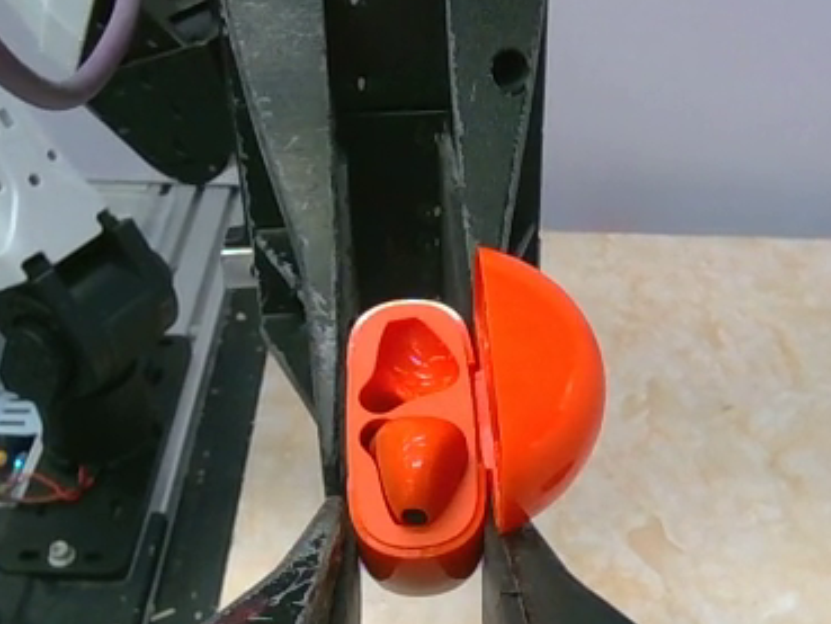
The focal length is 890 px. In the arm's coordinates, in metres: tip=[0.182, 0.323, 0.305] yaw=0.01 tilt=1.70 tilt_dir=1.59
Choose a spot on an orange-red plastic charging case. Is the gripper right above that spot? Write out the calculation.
Orange-red plastic charging case: at (460, 424)
Going straight down, the gripper lands at: (434, 518)
Gap right in the image ≈ 0.002 m
Gap up in the image ≈ -0.001 m
Image right, in the arm's axes = (cos(yaw), sin(yaw)) = (cos(0.01), sin(0.01)) = (1.000, 0.010)
Image up, in the arm's axes = (-sin(yaw), cos(yaw)) = (-0.010, 1.000)
Move = gap right * image right + gap up * image up = 0.002 * (1.000, 0.010) + (-0.001) * (-0.010, 1.000) = (0.002, -0.001) m
Goal = tip + move = (0.182, 0.323) + (0.002, -0.001) = (0.184, 0.322) m
Distance to move = sqrt(0.002^2 + (-0.001)^2) = 0.002 m
Lined up (within 0.02 m)? 0.002 < 0.02, so yes
